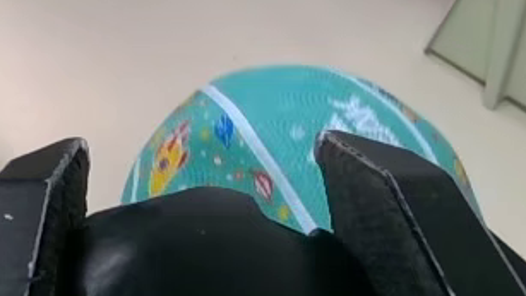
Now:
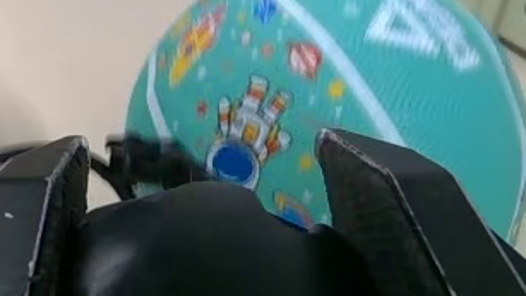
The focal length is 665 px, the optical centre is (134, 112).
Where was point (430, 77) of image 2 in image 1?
hidden
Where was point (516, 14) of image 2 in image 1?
[522, 76]
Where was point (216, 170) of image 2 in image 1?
hidden
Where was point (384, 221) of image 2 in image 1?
on the gripper
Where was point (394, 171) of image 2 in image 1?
on the gripper
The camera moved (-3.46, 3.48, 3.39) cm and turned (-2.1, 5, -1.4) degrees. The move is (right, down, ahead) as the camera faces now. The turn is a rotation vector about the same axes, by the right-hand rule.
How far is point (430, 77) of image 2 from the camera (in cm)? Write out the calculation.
In image 1: hidden, so can't triangulate
Depth ≈ 22.2 cm
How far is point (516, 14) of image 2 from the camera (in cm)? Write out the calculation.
In image 1: (522, 76)
Lens distortion: too large to triangulate
Depth ≈ 50.0 cm
